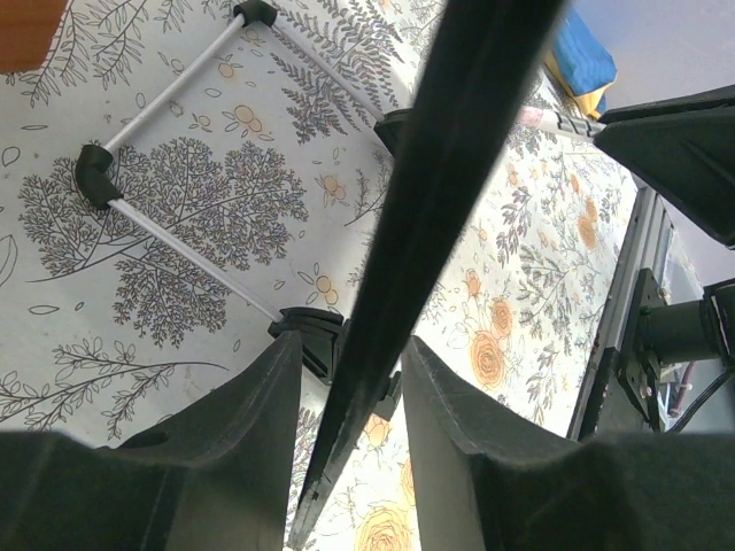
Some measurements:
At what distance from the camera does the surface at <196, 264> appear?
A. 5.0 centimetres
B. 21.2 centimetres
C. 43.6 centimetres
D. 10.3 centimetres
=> B
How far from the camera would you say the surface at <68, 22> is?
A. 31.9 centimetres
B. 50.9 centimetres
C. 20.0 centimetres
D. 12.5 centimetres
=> C
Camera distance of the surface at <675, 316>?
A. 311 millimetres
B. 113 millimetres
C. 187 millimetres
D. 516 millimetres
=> D
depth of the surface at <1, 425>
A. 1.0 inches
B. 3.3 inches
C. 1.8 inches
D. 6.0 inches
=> D
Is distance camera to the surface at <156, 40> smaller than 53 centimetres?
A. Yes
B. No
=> A
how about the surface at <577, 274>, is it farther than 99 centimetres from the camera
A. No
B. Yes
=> A
